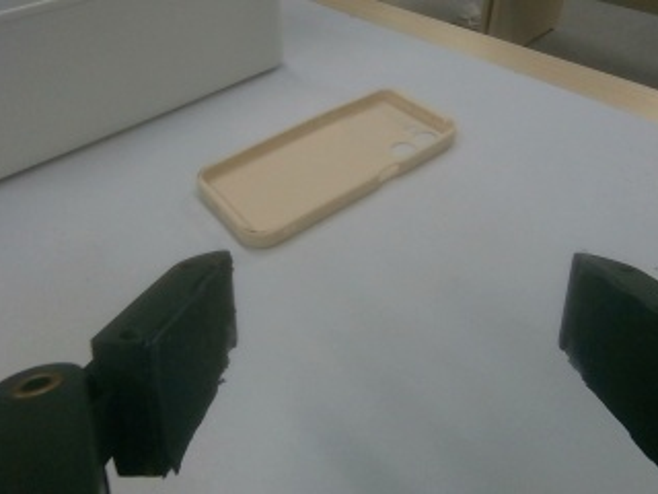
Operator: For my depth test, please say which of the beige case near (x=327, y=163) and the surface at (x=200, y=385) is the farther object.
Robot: the beige case near (x=327, y=163)
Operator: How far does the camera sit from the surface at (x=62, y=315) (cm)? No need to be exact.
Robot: 23 centimetres
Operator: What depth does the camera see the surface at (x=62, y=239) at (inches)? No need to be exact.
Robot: 11 inches
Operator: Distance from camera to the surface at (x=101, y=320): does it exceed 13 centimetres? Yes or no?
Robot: yes
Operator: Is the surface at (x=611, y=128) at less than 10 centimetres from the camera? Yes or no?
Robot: no
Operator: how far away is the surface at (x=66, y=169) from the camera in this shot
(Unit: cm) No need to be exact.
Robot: 32 centimetres
